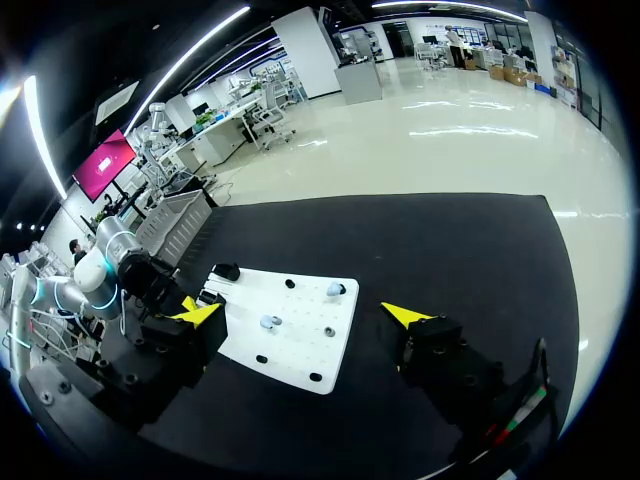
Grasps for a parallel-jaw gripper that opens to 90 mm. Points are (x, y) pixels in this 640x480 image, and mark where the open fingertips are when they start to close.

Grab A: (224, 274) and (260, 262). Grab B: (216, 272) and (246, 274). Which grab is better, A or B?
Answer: B

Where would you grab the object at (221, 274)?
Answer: [[214, 276], [248, 267]]

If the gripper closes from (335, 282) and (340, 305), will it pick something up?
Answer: Yes

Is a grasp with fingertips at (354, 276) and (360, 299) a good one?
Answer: No

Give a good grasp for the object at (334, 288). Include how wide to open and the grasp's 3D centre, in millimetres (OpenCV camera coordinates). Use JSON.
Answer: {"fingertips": [[324, 286], [351, 301]], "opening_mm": 47, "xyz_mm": [39, 80, 272]}

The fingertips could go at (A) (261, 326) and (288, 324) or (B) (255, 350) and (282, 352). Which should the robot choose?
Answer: A

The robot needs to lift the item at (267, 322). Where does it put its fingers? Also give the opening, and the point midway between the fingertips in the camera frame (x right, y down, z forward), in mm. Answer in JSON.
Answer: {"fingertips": [[271, 310], [280, 340]], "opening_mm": 51, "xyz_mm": [-45, 126, 271]}

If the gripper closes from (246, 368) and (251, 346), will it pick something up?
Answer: No

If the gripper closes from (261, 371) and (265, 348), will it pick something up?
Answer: Yes

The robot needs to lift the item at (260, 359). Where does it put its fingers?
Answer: [[262, 370], [264, 349]]

